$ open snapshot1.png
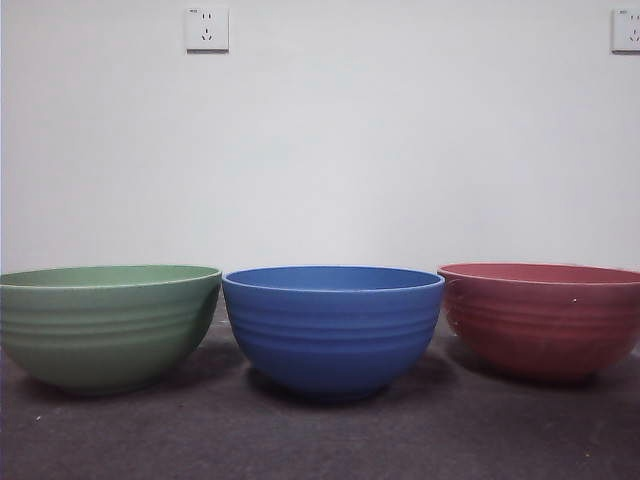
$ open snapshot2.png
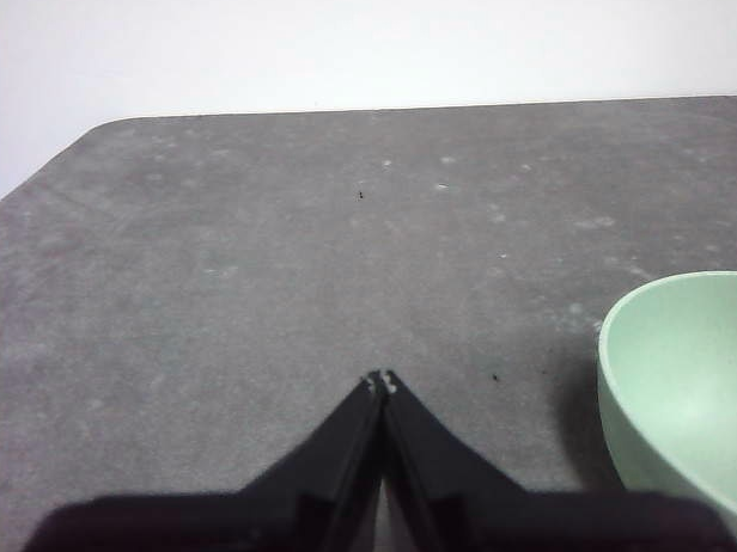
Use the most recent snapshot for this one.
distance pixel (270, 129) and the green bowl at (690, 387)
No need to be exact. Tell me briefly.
58 cm or so.

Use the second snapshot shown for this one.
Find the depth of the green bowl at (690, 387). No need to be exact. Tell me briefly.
26 cm or so.

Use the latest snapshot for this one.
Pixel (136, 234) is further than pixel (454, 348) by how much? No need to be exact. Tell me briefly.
My estimate is 14 cm.

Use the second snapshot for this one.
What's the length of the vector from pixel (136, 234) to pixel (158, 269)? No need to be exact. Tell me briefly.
About 7 cm apart.

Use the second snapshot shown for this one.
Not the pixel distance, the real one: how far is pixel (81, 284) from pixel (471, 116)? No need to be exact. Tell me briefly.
About 52 cm, straight-line.

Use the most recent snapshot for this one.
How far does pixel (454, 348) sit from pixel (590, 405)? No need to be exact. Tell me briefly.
Straight line: 8 cm.

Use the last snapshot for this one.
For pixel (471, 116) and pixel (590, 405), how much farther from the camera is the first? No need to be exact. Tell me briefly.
It's 44 cm farther away.

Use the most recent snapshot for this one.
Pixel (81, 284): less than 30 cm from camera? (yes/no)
no

